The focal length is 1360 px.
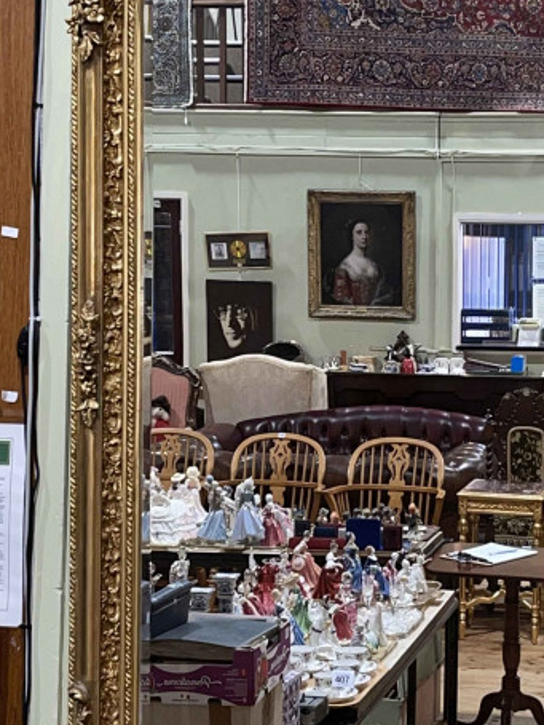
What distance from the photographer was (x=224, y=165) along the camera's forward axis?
199 cm

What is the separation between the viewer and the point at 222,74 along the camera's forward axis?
2.00 meters

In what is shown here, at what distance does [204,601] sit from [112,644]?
0.50ft

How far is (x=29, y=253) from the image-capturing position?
2.13 m

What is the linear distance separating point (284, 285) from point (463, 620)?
55 cm

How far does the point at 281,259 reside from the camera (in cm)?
197

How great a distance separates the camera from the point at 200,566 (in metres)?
2.06

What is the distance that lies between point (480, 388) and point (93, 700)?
75cm

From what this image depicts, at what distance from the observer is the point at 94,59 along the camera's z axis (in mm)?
2023

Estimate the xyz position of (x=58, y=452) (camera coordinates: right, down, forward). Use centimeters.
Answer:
(-33, 14, 212)

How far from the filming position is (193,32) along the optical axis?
200 cm

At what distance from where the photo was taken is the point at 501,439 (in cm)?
195

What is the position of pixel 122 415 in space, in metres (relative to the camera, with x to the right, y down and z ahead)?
(-0.22, 0.08, 2.04)

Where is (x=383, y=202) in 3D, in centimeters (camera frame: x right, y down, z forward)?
(16, -23, 193)

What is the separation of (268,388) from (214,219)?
0.26 metres

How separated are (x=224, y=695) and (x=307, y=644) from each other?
143mm

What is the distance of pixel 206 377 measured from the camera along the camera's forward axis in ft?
6.64

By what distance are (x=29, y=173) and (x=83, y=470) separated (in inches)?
18.4
